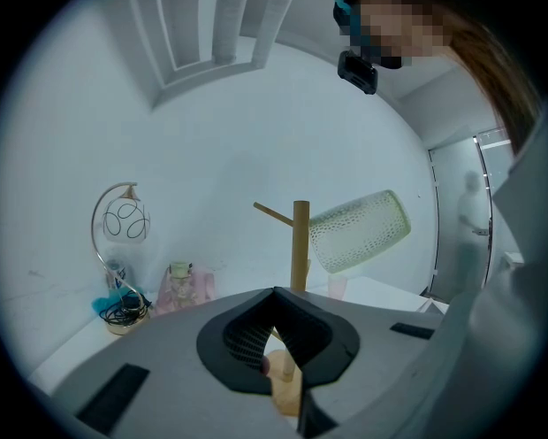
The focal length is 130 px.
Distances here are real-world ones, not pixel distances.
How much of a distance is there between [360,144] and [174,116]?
1.063 m

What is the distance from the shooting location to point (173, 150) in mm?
437

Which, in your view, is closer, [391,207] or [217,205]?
[391,207]

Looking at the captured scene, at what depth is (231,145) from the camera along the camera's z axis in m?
0.504

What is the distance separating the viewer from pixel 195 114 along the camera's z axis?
1.503ft

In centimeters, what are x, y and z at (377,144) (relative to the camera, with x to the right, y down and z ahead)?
(80.2, -58.3, 79.5)

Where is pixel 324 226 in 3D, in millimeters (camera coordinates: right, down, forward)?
(54, 7, 137)

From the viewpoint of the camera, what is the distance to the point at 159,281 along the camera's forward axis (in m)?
0.409

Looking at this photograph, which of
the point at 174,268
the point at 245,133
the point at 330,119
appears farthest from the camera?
the point at 330,119

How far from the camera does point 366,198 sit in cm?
12.4

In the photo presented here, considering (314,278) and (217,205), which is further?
(314,278)

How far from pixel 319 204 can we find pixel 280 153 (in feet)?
0.978

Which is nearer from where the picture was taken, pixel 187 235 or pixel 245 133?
pixel 187 235

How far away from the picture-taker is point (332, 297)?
1.508ft

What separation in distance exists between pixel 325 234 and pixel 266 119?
2.141ft

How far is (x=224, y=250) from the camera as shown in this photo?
0.491 meters

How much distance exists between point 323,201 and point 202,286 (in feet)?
2.009

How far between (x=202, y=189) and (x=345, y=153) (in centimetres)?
76.7

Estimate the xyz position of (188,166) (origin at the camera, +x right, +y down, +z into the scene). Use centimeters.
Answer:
(-33.5, -20.7, 45.6)

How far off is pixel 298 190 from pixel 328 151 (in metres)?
0.303

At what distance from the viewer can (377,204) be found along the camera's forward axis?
0.360ft

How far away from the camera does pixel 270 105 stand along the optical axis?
556mm

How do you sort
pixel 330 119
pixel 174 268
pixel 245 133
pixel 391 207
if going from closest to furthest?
1. pixel 391 207
2. pixel 174 268
3. pixel 245 133
4. pixel 330 119
